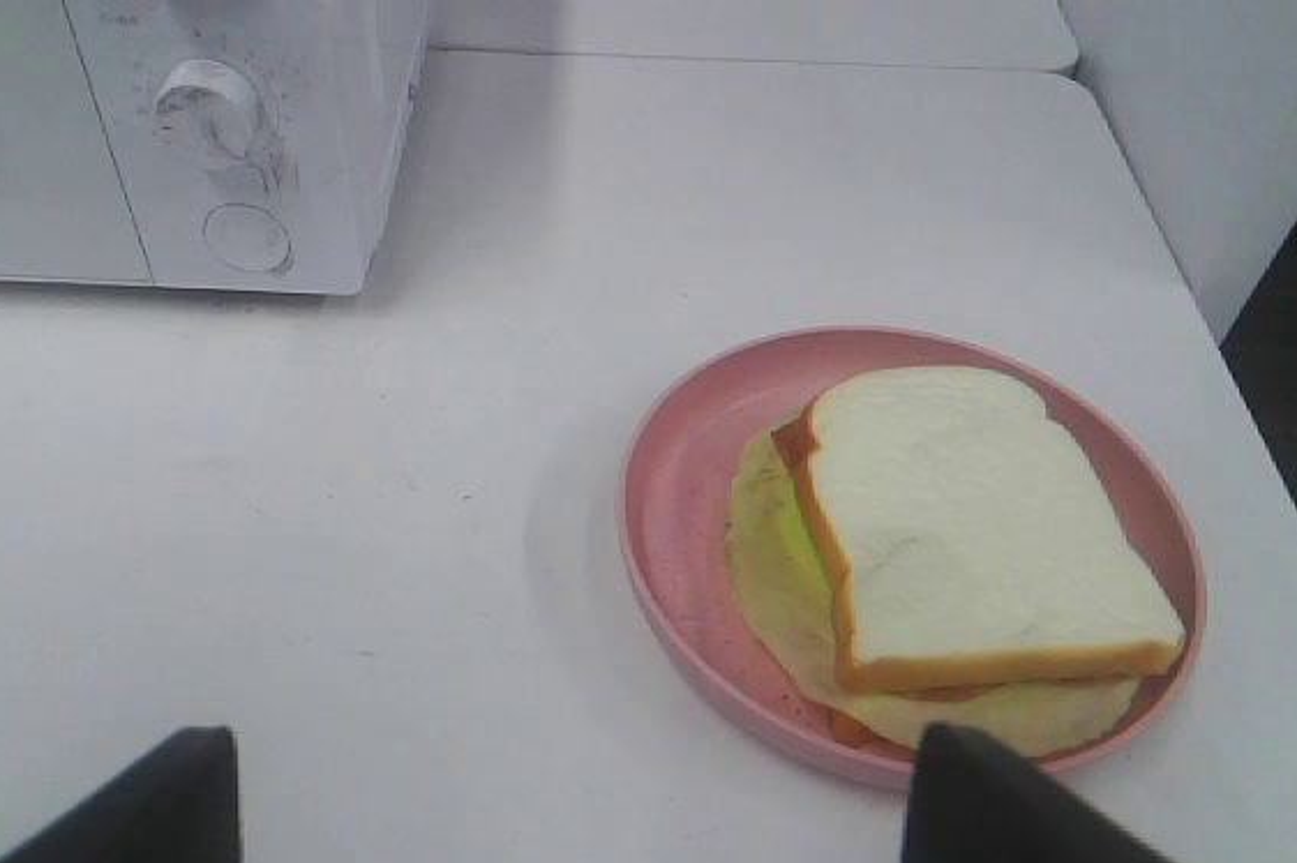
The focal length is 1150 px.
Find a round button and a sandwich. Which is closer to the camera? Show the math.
Round button: pixel (245, 236), depth ≈ 49.0 cm
Sandwich: pixel (933, 566), depth ≈ 38.0 cm
Depths: 38.0 < 49.0
Answer: sandwich
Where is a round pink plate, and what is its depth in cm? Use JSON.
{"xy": [753, 386], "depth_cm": 48.4}
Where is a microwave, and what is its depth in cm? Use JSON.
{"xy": [174, 144], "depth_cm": 43.7}
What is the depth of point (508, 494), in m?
0.463
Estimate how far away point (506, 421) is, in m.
0.489
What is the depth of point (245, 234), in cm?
48.9
